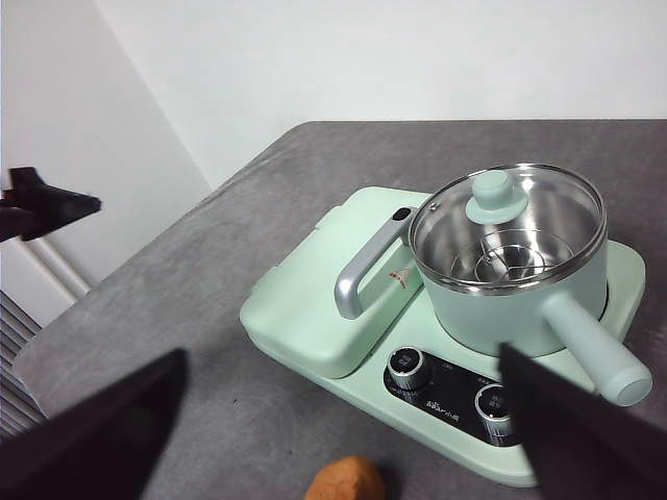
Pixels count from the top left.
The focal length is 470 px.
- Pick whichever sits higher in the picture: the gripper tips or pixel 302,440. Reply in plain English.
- In the picture, the gripper tips appear higher than pixel 302,440.
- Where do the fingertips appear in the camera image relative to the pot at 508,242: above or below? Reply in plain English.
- The fingertips appear below the pot at 508,242 in the camera image.
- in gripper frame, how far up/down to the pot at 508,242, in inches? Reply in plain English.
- The TCP, moving up or down in the gripper frame to center on the pot at 508,242, needs to go 2.5 inches down.
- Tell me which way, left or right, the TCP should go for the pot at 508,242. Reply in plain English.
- In this image, the pot at 508,242 sits on the gripper's right.
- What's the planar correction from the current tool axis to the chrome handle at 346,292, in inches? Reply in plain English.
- To center the chrome handle at 346,292 on the tool axis, the gripper moves 0.2 inches right and 5.0 inches down.
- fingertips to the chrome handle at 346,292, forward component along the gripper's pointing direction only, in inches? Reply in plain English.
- Counting only the direction the gripper points, the chrome handle at 346,292 is ahead of the jaw tips by 11.5 inches.
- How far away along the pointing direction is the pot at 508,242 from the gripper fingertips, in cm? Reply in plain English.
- The along-axis distance from the fingertips to the pot at 508,242 works out to 25.9 centimeters.
